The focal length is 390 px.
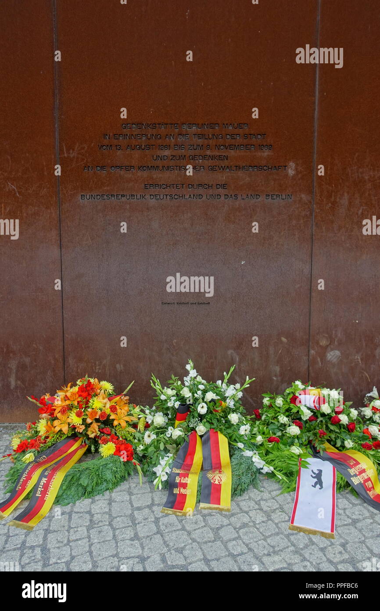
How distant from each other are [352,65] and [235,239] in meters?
1.94

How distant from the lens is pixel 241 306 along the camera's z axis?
155 inches

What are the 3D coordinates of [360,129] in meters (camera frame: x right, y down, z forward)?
(1.63, -1.68, 3.78)

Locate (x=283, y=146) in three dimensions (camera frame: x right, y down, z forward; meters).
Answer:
(0.90, -1.52, 3.78)

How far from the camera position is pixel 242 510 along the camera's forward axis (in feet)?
8.60

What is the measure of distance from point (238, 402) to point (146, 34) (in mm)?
3471

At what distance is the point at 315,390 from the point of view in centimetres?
340

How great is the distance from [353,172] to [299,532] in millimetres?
3155

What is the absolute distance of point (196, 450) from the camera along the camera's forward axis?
9.72 ft

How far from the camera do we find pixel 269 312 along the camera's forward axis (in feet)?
13.0

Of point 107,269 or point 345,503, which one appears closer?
point 345,503

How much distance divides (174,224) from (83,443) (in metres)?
2.14

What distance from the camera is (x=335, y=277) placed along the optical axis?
392cm

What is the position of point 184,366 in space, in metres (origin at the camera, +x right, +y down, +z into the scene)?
(-0.06, 0.62, 4.00)

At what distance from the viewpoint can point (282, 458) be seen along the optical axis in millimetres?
3012

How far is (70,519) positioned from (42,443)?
835mm

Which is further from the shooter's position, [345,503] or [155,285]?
[155,285]

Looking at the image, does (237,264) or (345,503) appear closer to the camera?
(345,503)

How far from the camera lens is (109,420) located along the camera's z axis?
10.7ft

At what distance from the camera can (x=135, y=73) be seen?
3.72 metres
